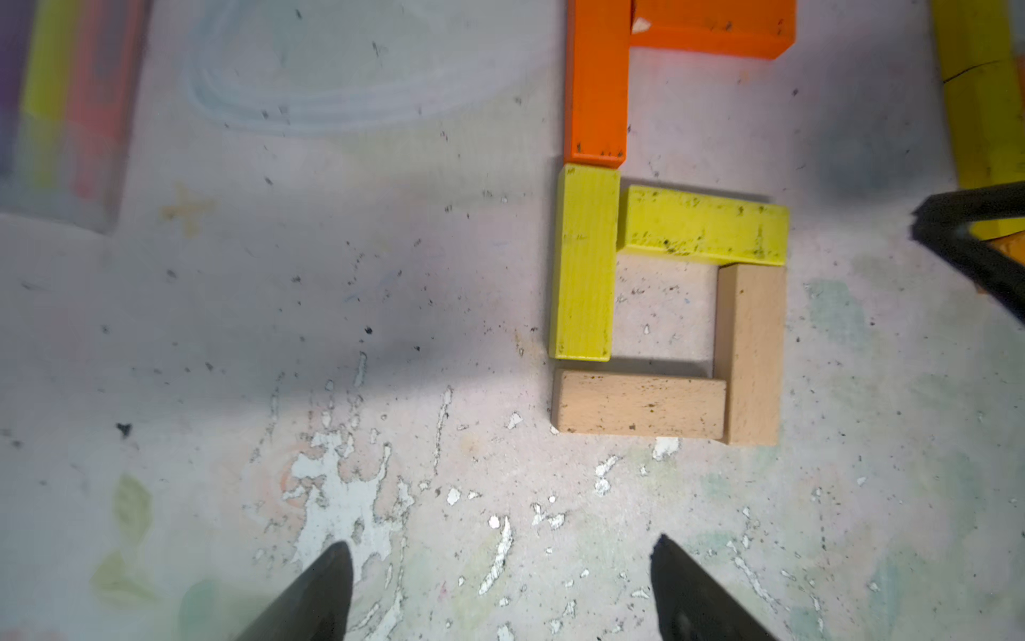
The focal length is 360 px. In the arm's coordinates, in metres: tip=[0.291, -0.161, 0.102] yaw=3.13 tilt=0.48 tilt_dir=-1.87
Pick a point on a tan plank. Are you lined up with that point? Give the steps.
Tan plank: pixel (599, 401)
Going straight down, the gripper lands at: (476, 443)
Gap right in the image ≈ 0.060 m
Gap up in the image ≈ 0.021 m
Image right, in the arm's axes = (cos(yaw), sin(yaw)) = (cos(3.13), sin(3.13)) = (-1.000, 0.012)
Image up, in the arm's axes = (-sin(yaw), cos(yaw)) = (-0.012, -1.000)
Move = gap right × image right + gap up × image up = 0.060 × (-1.000, 0.012) + 0.021 × (-0.012, -1.000) = (-0.060, -0.020) m
New position = tip + move = (0.291, -0.161) + (-0.060, -0.020) = (0.231, -0.181) m
Distance to move = √((-0.060)² + (-0.020)²) = 0.063 m
Lined up (within 0.02 m)? 0.063 ≥ 0.02, so no
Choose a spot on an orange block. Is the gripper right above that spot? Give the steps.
Orange block: pixel (592, 87)
Going straight down, the gripper lands at: (476, 443)
Gap right in the image ≈ 0.056 m
Gap up in the image ≈ 0.165 m
Image right, in the arm's axes = (cos(yaw), sin(yaw)) = (cos(3.13), sin(3.13)) = (-1.000, 0.012)
Image up, in the arm's axes = (-sin(yaw), cos(yaw)) = (-0.012, -1.000)
Move = gap right × image right + gap up × image up = 0.056 × (-1.000, 0.012) + 0.165 × (-0.012, -1.000) = (-0.058, -0.164) m
New position = tip + move = (0.291, -0.161) + (-0.058, -0.164) = (0.233, -0.325) m
Distance to move = √((-0.058)² + (-0.164)²) = 0.174 m
Lined up (within 0.02 m)? 0.174 ≥ 0.02, so no
